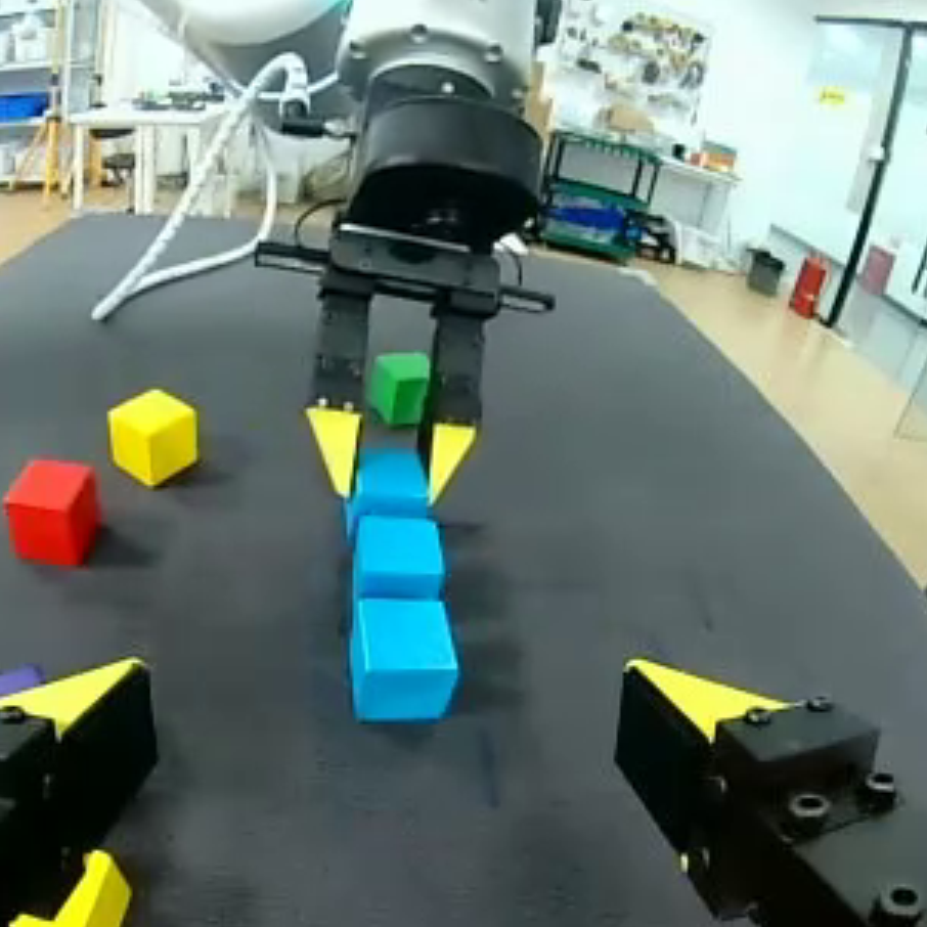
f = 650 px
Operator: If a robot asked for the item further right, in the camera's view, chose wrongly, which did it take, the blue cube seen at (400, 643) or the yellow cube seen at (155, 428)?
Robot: the yellow cube
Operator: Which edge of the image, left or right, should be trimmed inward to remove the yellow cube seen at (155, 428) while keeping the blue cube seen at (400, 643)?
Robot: left
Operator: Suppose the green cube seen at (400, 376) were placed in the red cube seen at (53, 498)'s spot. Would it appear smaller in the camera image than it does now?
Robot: no
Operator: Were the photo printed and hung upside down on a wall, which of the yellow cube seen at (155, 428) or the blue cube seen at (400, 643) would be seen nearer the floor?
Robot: the yellow cube
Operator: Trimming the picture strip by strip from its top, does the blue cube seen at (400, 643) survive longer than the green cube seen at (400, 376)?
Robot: yes
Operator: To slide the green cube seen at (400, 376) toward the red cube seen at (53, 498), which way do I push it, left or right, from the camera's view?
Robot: left
